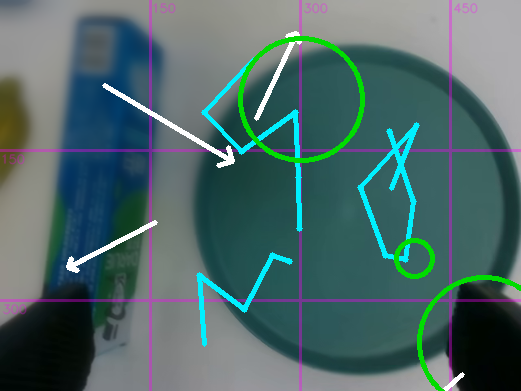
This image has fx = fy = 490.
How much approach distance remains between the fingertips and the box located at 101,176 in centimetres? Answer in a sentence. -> Ignoring sideways offset, the box located at 101,176 is ahead of the fingertips along the tool axis by 22 cm.
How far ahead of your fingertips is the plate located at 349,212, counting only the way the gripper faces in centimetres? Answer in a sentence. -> The fingertips would draw even with the plate located at 349,212 after a forward move of 23 cm.
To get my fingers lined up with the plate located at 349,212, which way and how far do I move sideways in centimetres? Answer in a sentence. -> Taken left-right from the claw, the plate located at 349,212 is located 6 cm right.
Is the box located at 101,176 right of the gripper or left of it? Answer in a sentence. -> The lateral correction needed for the box located at 101,176 is to the left.
